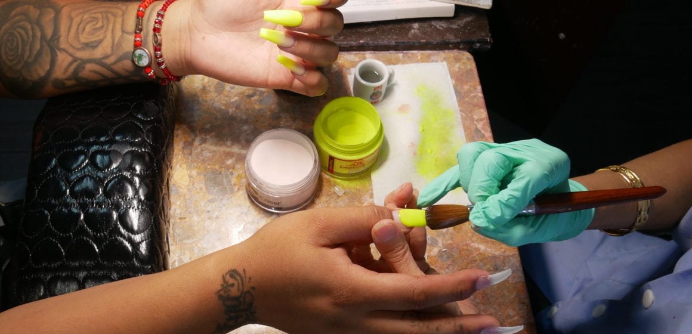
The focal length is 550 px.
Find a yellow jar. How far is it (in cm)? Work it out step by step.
Position in the image: (348, 137)
Opposite edges: (345, 178), (351, 96)
Apparent span = sqrt((351 - 345)^2 + (178 - 96)^2) = 82 px
True span ≈ 7.4 cm
Distance from the camera = focal length * true span / apparent span = 550 * 7.4 / 82 = 49.6 cm
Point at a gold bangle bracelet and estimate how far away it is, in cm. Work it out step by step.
Position in the image: (639, 204)
Opposite edges: (626, 167), (634, 231)
Apparent span = sqrt((634 - 626)^2 + (231 - 167)^2) = 64 px
True span ≈ 5.3 cm
Distance from the camera = focal length * true span / apparent span = 550 * 5.3 / 64 = 45.5 cm
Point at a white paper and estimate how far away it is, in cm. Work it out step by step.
Position in the image: (411, 130)
Opposite edges: (414, 186), (425, 64)
Apparent span = sqrt((425 - 414)^2 + (186 - 64)^2) = 122 px
True span ≈ 11.8 cm
Distance from the camera = focal length * true span / apparent span = 550 * 11.8 / 122 = 53.2 cm
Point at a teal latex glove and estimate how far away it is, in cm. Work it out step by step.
Position in the image: (511, 190)
Opposite edges: (442, 173), (593, 211)
Apparent span = sqrt((593 - 442)^2 + (211 - 173)^2) = 156 px
True span ≈ 11.2 cm
Distance from the camera = focal length * true span / apparent span = 550 * 11.2 / 156 = 39.5 cm
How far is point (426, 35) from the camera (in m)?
0.56
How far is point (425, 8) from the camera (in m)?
0.56
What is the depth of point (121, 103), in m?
0.47
